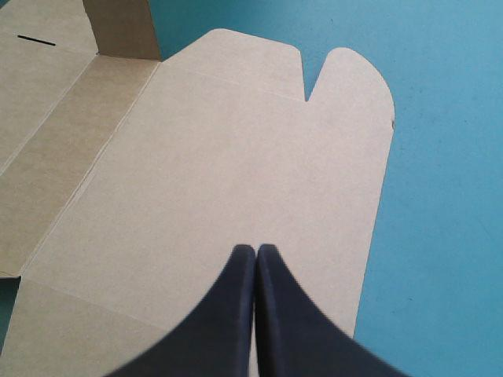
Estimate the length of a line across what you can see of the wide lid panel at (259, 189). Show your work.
Real span ≈ 28.2 cm
Edges: (100, 158), (375, 212)
Span in pixels = sqrt((375 - 100)^2 + (212 - 158)^2) = 280 px
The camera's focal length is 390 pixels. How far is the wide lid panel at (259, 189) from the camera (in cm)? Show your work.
Depth = focal length * real span / span in pixels = 390 * 28.2 / 280 = 39.3 cm
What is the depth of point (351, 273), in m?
0.342
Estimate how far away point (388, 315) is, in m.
0.327
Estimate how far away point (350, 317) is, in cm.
32.3
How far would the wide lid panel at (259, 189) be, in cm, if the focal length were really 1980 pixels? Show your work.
Depth = focal length * real span / span in pixels = 1980 * 28.2 / 280 = 199.4 cm
